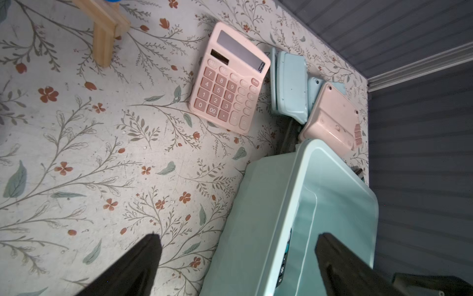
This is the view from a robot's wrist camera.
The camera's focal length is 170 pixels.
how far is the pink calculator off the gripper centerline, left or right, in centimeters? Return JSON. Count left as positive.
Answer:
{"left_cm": 1.4}
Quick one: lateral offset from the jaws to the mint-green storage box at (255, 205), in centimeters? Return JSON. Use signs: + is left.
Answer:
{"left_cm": -2.8}
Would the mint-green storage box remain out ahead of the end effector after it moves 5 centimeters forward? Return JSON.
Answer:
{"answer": true}
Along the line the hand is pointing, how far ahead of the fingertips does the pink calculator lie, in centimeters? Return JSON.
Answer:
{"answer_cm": 24.4}
